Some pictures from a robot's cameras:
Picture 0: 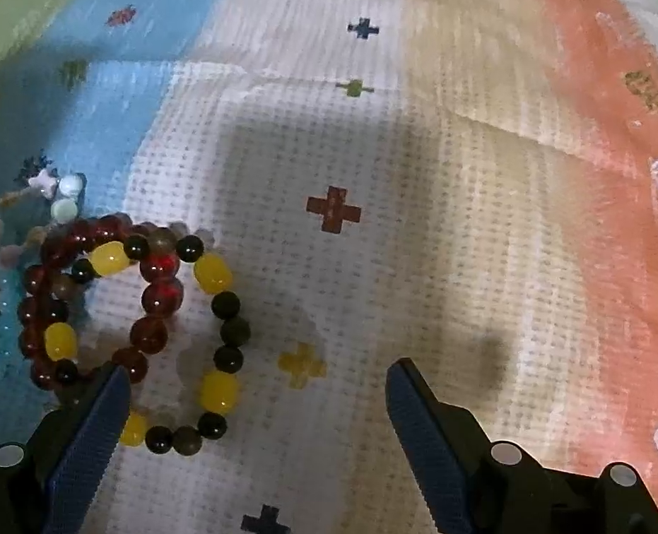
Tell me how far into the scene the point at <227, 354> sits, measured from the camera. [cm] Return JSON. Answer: {"result_cm": 13.8}
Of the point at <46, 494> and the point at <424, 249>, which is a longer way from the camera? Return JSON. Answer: {"result": "point at <424, 249>"}
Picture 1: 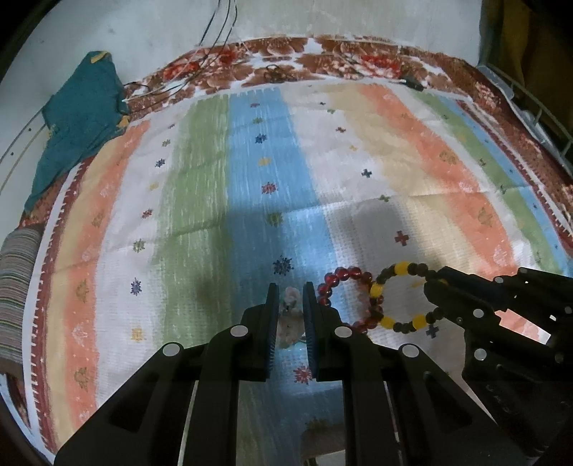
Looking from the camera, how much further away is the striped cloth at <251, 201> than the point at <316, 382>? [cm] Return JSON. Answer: {"result_cm": 10.5}
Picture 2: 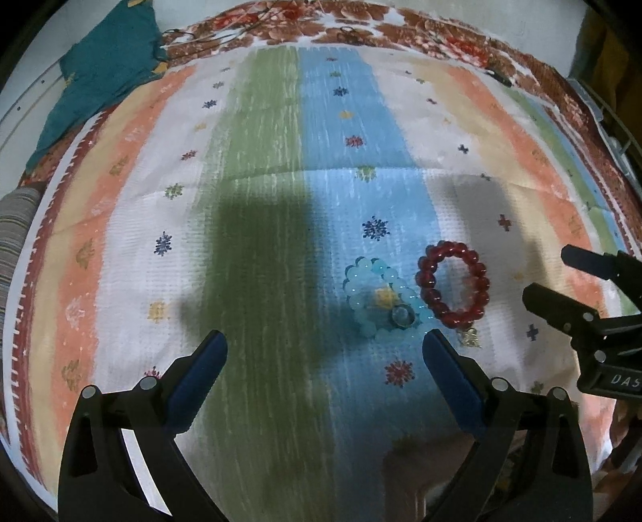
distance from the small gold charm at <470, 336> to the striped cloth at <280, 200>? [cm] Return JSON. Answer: {"result_cm": 19.6}
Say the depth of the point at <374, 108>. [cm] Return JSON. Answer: {"result_cm": 27.0}
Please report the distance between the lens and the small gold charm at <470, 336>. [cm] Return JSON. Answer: {"result_cm": 16.8}
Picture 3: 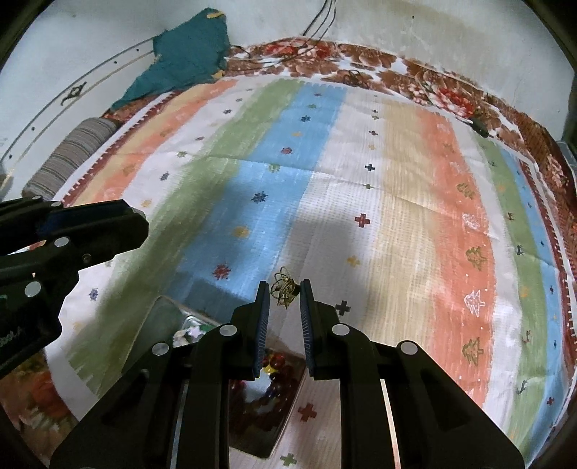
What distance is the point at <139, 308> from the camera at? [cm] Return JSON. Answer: {"result_cm": 21.6}
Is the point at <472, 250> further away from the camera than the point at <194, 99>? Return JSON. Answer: {"result": false}
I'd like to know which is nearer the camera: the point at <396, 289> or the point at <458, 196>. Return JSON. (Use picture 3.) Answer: {"result": "point at <396, 289>"}
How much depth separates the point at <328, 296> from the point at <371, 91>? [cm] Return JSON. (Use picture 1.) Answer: {"result_cm": 22.8}
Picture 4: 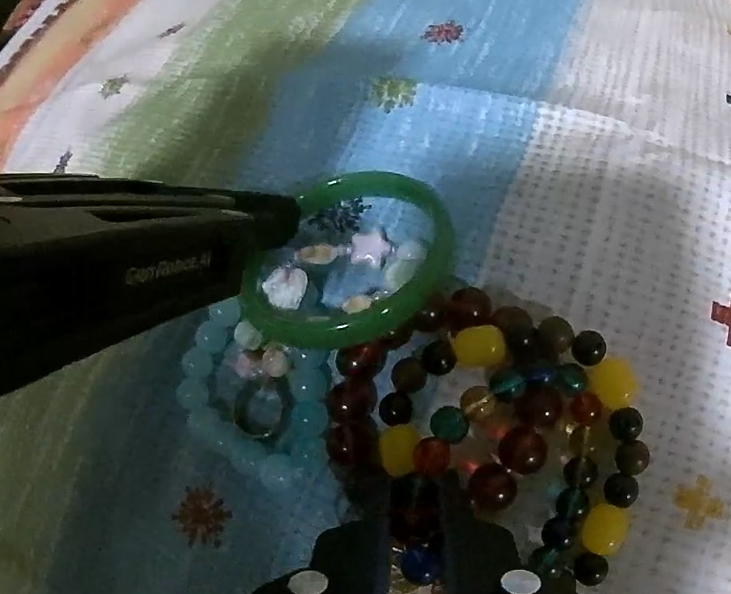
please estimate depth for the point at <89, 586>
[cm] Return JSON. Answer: {"result_cm": 13.9}
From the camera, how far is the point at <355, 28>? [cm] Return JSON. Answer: {"result_cm": 22.8}
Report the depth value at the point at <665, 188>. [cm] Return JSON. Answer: {"result_cm": 14.5}
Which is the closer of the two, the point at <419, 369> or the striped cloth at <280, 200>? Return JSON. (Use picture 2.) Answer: {"result": "point at <419, 369>"}
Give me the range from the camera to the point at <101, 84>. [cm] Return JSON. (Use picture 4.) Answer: {"result_cm": 27.5}
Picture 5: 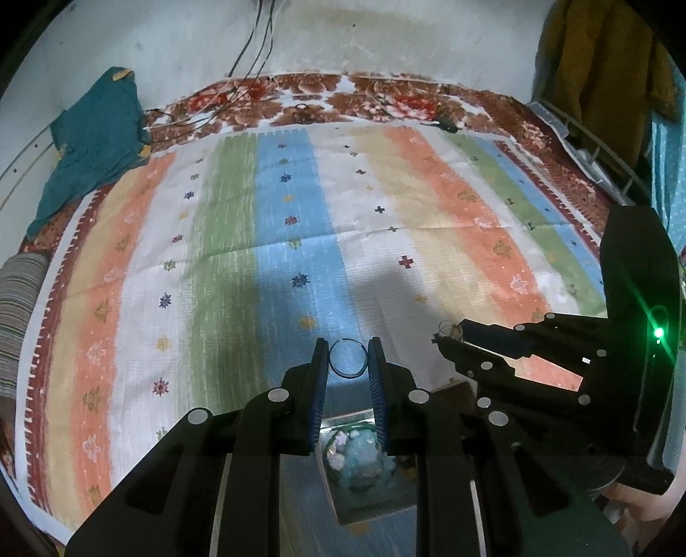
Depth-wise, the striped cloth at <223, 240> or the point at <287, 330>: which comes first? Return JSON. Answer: {"result": "point at <287, 330>"}
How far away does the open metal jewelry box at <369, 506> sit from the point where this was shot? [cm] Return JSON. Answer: {"result_cm": 18.1}
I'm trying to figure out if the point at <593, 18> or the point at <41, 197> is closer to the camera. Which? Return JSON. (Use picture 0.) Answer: {"result": "point at <41, 197>"}
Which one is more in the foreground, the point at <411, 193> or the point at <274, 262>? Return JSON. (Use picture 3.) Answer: {"result": "point at <274, 262>"}
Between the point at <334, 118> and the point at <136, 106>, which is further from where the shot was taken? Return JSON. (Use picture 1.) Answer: {"result": "point at <136, 106>"}
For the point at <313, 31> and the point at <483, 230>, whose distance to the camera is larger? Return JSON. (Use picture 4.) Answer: {"result": "point at <313, 31>"}
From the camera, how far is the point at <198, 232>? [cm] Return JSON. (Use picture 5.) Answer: {"result_cm": 35.8}
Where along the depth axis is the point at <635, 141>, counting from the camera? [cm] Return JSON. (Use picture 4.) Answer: {"result_cm": 15.7}
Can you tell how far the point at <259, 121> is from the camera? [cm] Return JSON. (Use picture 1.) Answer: {"result_cm": 37.2}
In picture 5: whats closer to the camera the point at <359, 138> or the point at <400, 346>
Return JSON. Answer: {"result": "point at <400, 346>"}
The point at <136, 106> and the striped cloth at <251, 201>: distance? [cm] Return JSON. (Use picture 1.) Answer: {"result_cm": 59.4}
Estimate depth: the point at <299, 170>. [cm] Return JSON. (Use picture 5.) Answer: {"result_cm": 46.2}
